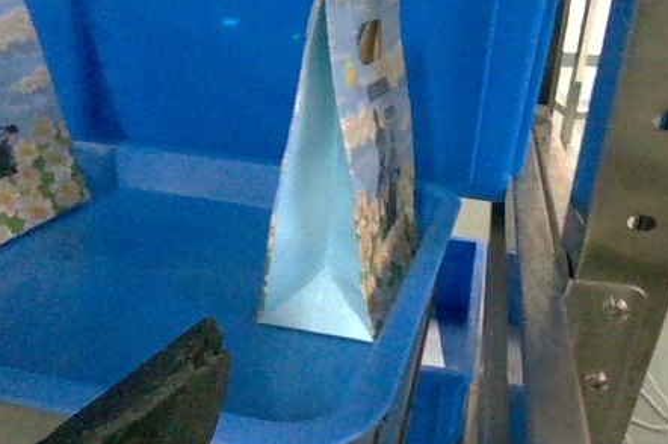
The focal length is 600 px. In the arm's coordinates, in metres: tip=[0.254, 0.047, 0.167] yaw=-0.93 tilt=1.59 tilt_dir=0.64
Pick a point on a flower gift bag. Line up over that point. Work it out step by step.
Flower gift bag: at (343, 236)
Where the gripper would land: below the picture
Gap right in the picture ≈ -0.044 m
Gap up in the picture ≈ 0.152 m
Picture right, in the arm's axes = (cos(yaw), sin(yaw)) = (cos(-0.93), sin(-0.93)) = (0.598, -0.802)
Picture up, in the arm's axes = (-sin(yaw), cos(yaw)) = (0.802, 0.598)
Move = gap right × picture right + gap up × picture up = -0.044 × (0.598, -0.802) + 0.152 × (0.802, 0.598) = (0.096, 0.126) m
New position = tip + move = (0.254, 0.047) + (0.096, 0.126) = (0.350, 0.173) m
Length of the move = √(0.096² + 0.126²) = 0.158 m
Already lined up (within 0.02 m)? 0.158 ≥ 0.02, so no
